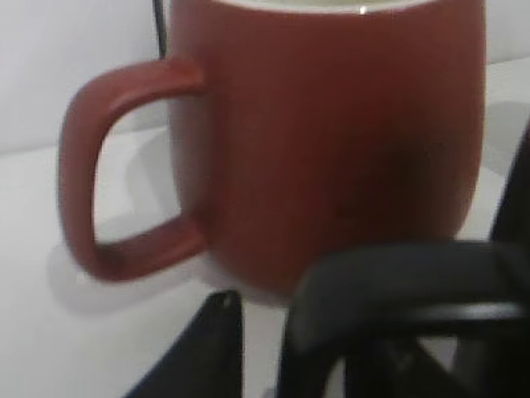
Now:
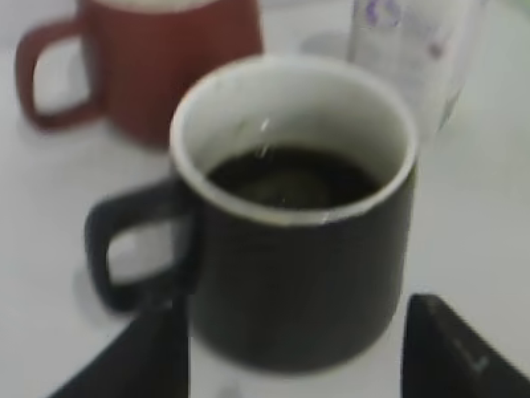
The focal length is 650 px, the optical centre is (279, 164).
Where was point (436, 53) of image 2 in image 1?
out of view
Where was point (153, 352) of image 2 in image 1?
on the gripper
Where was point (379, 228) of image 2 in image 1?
out of view
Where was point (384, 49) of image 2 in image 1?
out of view
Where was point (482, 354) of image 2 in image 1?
on the gripper
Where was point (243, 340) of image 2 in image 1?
out of view
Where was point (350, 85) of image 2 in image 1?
out of view
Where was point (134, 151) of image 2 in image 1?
[264, 304]
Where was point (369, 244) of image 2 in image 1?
out of view
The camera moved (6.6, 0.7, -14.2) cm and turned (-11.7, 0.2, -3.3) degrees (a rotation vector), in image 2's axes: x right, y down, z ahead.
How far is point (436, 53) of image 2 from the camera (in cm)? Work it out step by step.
Same point in image 1: out of view, so can't triangulate
Estimated depth ≈ 29.7 cm
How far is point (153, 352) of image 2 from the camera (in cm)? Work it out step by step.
Same point in image 1: it moves with the camera, so can't triangulate
Estimated depth ≈ 9.3 cm
